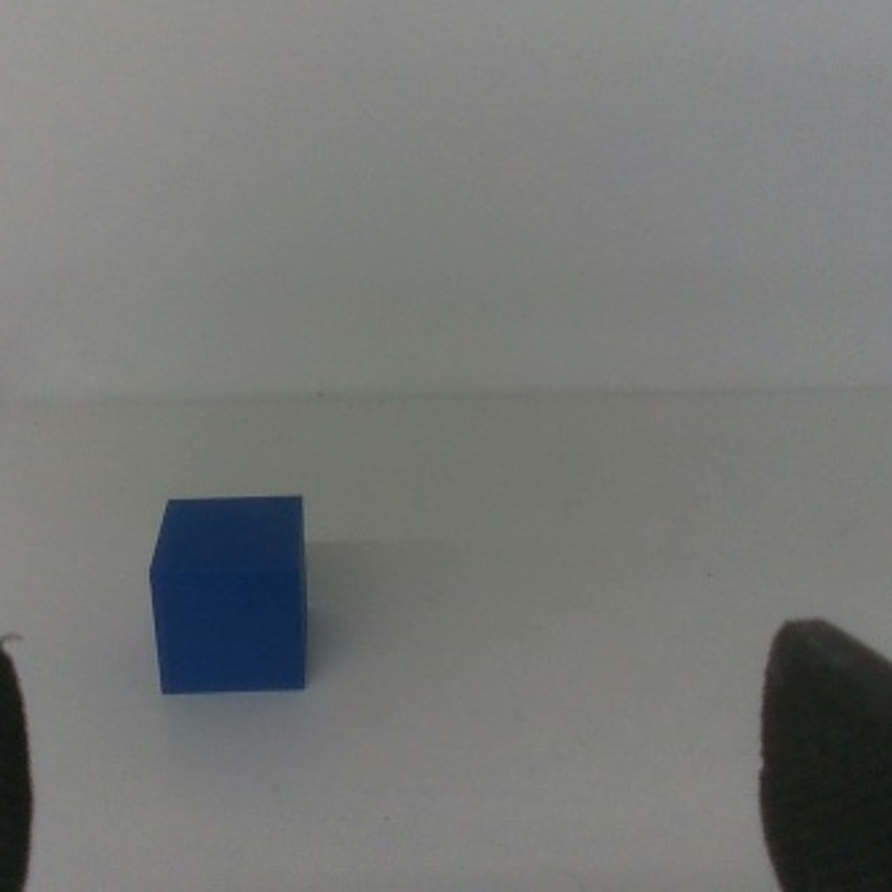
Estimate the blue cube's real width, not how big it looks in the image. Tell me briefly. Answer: Edge to edge, the blue cube spans 2.0 in.
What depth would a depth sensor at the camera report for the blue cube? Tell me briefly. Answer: The range from the camera to the blue cube is 15.8 in.
